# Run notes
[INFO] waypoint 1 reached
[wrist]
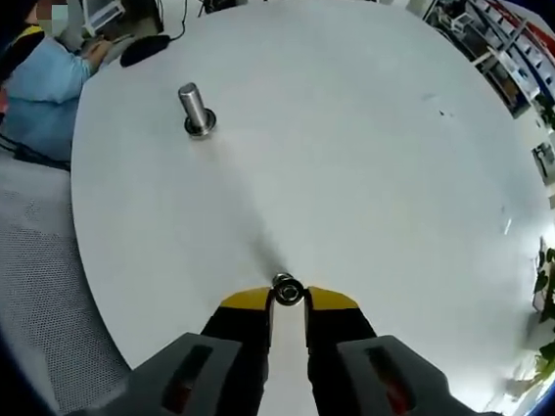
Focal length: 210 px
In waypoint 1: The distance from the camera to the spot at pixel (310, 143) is two hundred twenty-one millimetres.
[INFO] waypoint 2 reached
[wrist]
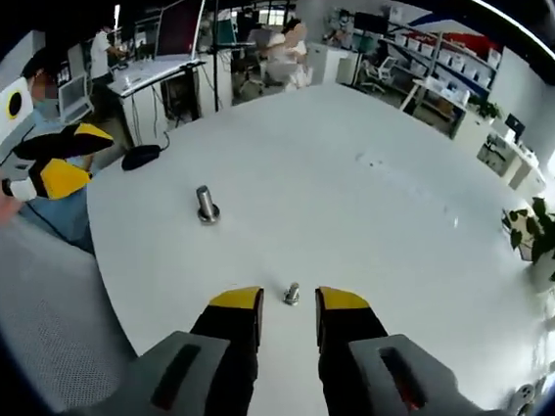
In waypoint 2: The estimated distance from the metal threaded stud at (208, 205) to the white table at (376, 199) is three hundred twenty-five millimetres.
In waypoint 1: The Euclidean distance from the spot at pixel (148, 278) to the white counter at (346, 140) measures two hundred seventy-three millimetres.
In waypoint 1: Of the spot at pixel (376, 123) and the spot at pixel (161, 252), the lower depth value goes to the spot at pixel (161, 252).
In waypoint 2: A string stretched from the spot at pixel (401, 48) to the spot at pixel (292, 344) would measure six thousand four hundred one millimetres.
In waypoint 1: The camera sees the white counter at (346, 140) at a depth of two hundred twenty-five millimetres.
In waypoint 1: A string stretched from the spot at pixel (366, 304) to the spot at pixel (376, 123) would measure two hundred twenty-two millimetres.
